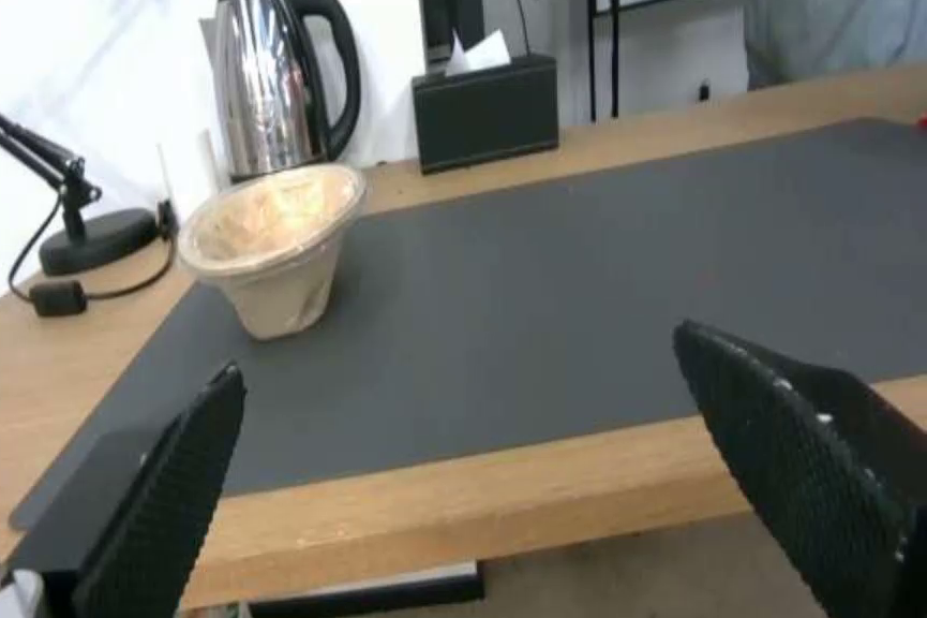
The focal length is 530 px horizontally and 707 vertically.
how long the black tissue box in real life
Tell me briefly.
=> My estimate is 19.5 cm.
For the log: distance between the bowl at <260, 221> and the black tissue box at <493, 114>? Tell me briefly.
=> It's about 37.2 cm.
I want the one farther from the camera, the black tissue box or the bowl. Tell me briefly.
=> I think the black tissue box.
